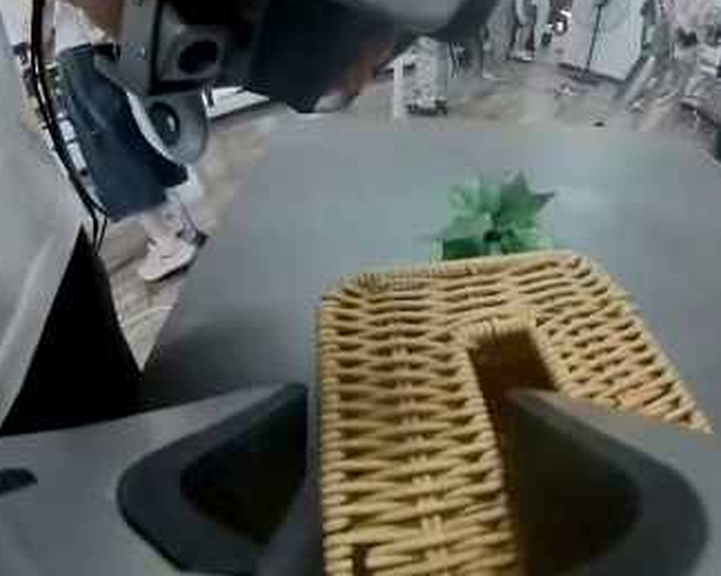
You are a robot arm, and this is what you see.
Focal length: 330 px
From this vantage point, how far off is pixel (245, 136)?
It's 2.41 metres away.
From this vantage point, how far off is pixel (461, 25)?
It's 0.07 metres away.
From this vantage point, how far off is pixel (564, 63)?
It's 3.90 metres away.
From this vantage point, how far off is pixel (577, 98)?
It's 2.84 metres away.
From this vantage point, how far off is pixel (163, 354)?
It's 0.24 metres away.
